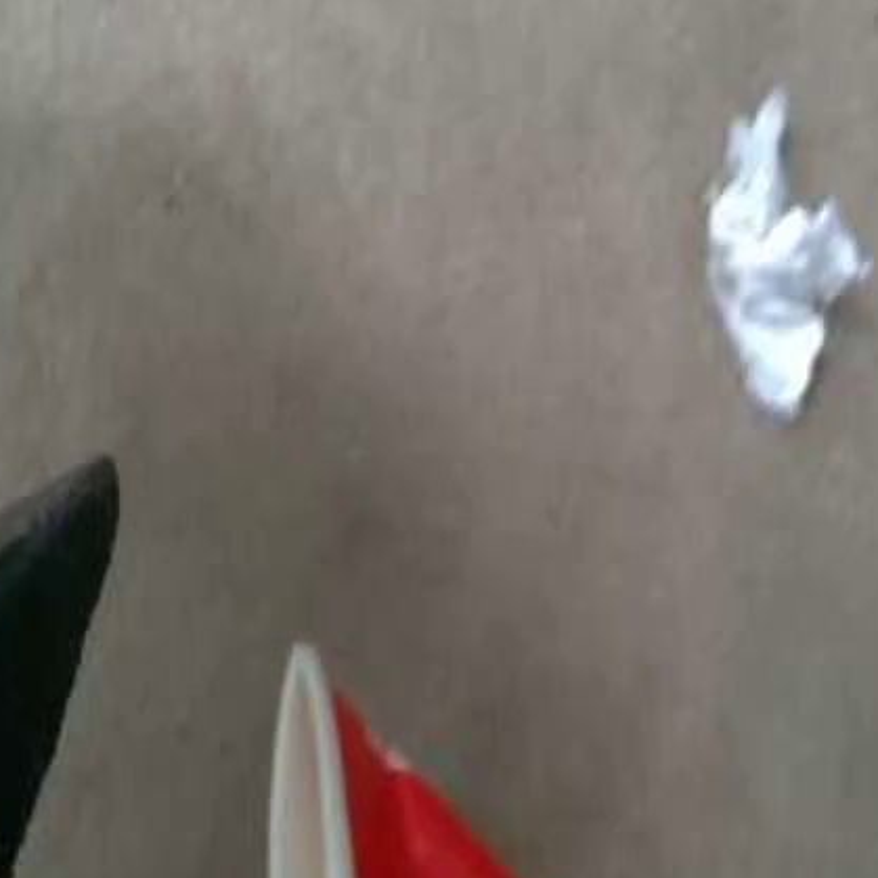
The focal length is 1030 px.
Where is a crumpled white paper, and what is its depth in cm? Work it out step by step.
Pixel: (778, 262)
Endpoints: (710, 291), (845, 222)
Apparent size = √((845 − 710)² + (291 − 222)²) = 152 px
Actual size ≈ 4.8 cm
Distance = focal length × actual size ÷ apparent size = 1030 × 4.8 ÷ 152 = 32.5 cm
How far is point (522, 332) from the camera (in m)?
0.34
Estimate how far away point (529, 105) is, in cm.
36.6
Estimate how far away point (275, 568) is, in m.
0.32
